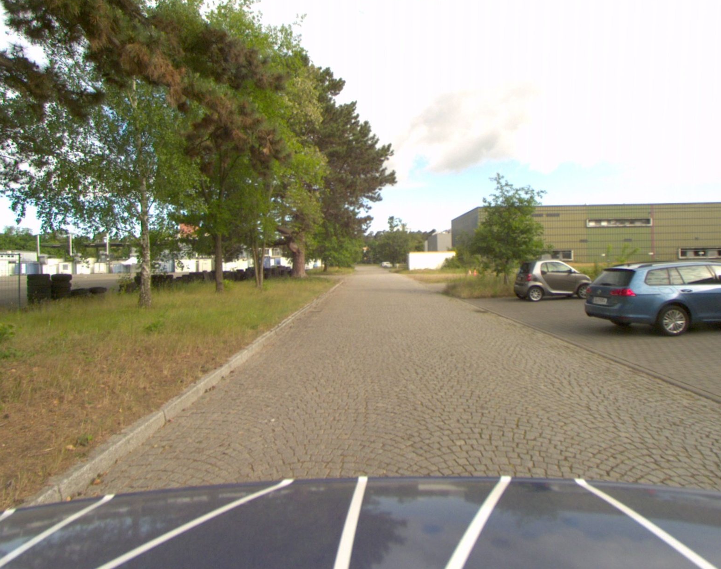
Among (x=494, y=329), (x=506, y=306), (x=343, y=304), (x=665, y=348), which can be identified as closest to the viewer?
(x=665, y=348)

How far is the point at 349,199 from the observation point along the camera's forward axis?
2213 centimetres

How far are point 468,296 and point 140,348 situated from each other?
14.2 meters

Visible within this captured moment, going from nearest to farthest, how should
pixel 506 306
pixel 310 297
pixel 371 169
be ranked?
pixel 506 306 → pixel 310 297 → pixel 371 169

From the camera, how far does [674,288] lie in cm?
831

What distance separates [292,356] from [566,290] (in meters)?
11.9

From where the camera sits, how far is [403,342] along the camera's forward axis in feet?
29.0

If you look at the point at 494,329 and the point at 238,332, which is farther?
the point at 494,329

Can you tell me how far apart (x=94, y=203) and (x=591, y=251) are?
242 ft

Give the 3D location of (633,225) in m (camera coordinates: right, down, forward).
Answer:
(45.52, -9.90, 69.63)

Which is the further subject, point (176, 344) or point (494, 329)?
point (494, 329)

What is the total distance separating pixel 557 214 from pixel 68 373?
75.3m

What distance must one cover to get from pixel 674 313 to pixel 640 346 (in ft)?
3.09

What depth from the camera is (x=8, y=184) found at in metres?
9.05

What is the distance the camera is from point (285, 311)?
13.2 meters

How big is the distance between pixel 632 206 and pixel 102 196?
78186 mm

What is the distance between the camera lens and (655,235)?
6966 centimetres

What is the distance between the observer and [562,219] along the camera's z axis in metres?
69.8

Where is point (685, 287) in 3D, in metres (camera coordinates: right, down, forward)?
(6.50, 0.04, 8.39)

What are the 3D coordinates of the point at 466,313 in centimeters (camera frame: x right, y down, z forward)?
(357, 94, 1418)

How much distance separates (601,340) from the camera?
897 centimetres

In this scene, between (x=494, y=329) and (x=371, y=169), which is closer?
(x=494, y=329)

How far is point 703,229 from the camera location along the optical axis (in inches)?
2734
